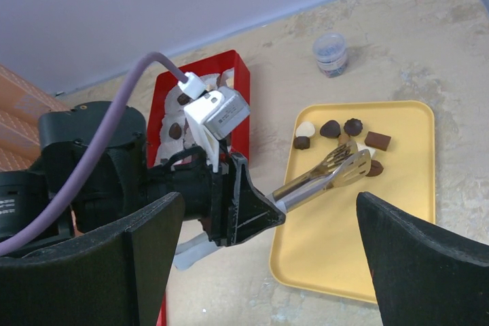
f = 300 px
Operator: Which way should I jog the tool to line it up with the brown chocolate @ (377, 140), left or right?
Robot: For the brown chocolate @ (377, 140), it's right.
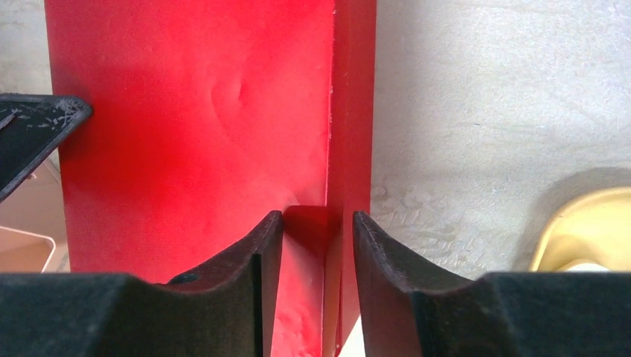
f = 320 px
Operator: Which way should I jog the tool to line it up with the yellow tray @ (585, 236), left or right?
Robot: For the yellow tray @ (585, 236), it's right.
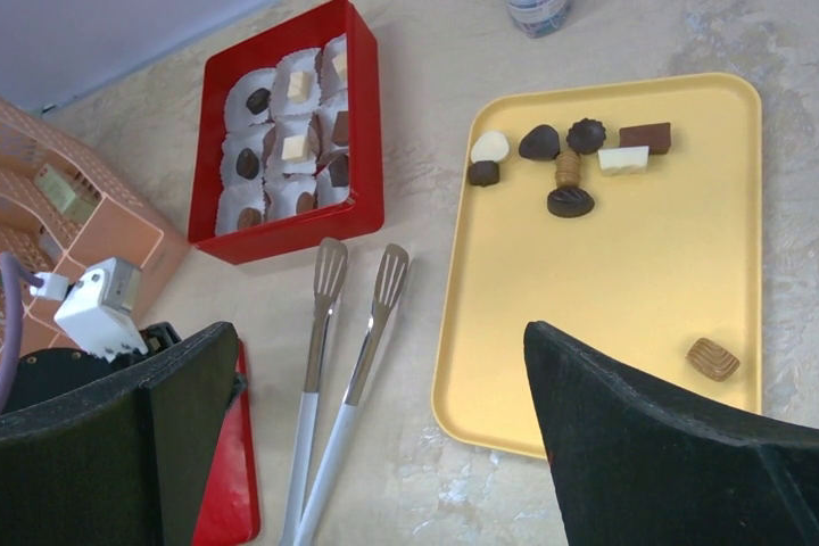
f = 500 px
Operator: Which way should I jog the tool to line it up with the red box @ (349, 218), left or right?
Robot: For the red box @ (349, 218), it's left.
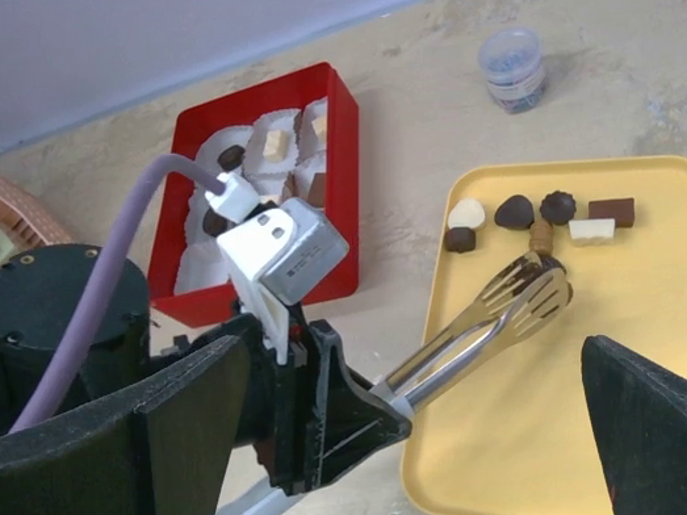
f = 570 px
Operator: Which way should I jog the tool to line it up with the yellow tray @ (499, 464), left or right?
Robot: For the yellow tray @ (499, 464), it's right.
